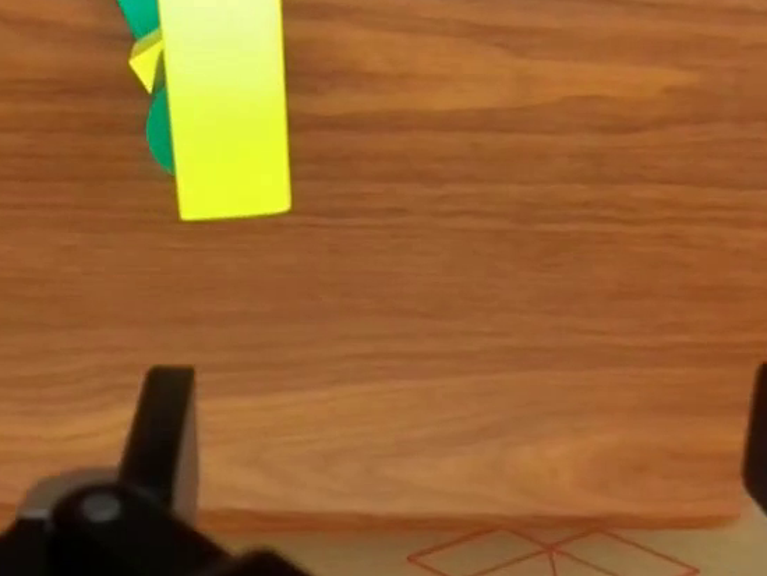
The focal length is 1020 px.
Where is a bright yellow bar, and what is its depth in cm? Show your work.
Pixel: (215, 2)
Edge pixels: (168, 97), (284, 89)
Apparent size = √((284 - 168)² + (97 - 89)²) = 116 px
Physical size ≈ 2.6 cm
Depth = focal length · physical size / apparent size = 1020 · 2.6 / 116 = 22.9 cm
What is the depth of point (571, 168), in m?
0.399
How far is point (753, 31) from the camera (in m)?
0.382
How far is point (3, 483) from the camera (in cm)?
44.2
